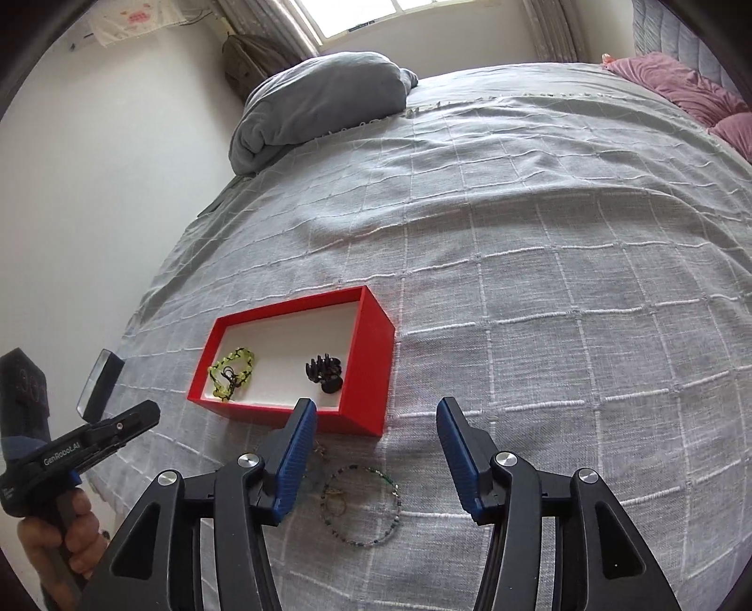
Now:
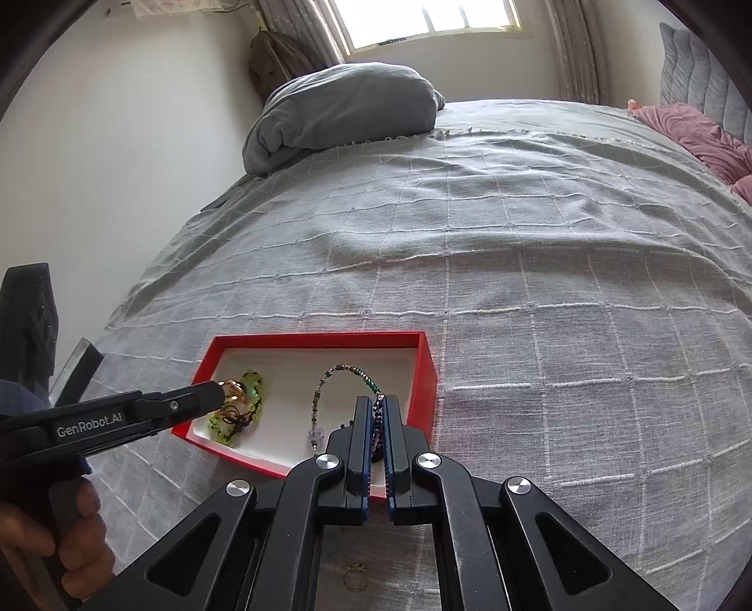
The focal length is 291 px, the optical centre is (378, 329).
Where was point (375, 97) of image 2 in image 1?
[344, 87]
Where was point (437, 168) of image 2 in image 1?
[404, 146]
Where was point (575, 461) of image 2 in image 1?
[519, 388]
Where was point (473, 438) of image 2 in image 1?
[425, 372]
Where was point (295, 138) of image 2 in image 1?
[275, 136]
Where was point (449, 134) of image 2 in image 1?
[419, 111]
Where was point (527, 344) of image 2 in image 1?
[473, 289]
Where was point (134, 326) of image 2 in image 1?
[149, 330]
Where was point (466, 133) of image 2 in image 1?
[434, 107]
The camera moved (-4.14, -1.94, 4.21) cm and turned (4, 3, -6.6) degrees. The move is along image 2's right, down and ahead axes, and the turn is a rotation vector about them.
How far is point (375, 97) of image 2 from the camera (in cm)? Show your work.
Match in image 1: (344, 87)
Lens distortion: too large to triangulate
Depth by eye ~ 57.6 cm
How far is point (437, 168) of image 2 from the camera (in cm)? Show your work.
Match in image 1: (404, 146)
Lens distortion: too large to triangulate
Depth by eye ~ 43.7 cm
